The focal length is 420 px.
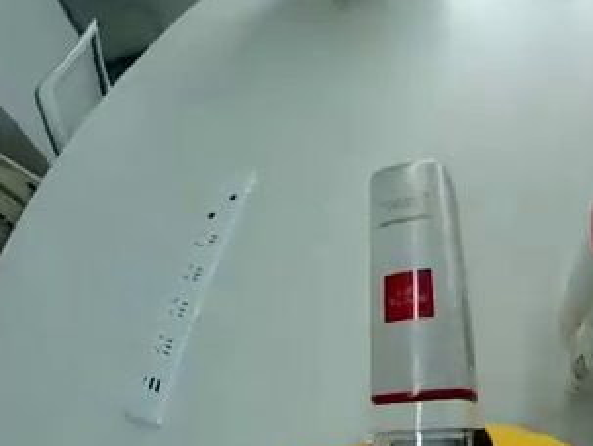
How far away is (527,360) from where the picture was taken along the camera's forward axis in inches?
10.16

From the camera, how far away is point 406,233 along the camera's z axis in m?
0.127

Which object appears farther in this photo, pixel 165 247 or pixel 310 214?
pixel 165 247

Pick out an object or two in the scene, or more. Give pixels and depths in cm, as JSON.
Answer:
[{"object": "white counter", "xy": [355, 89], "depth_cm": 52.7}, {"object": "red label", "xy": [413, 288], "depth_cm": 11.6}]

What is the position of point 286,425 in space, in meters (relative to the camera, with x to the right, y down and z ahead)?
(-0.015, 0.162, 0.307)

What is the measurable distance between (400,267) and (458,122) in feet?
1.175

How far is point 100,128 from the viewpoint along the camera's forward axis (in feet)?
2.641

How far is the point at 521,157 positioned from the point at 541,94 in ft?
0.365

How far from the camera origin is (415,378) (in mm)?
102

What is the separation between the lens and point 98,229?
1.888 ft

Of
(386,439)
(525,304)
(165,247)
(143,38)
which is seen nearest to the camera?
(386,439)

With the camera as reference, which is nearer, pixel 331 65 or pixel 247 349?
pixel 247 349

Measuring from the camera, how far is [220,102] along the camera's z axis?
63.9 cm

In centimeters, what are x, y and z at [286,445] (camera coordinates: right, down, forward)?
(-1.6, 17.5, 29.7)

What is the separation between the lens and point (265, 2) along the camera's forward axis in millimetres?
877

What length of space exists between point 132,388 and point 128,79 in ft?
2.559

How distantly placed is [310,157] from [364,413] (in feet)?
0.958

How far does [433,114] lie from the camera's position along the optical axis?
1.464ft
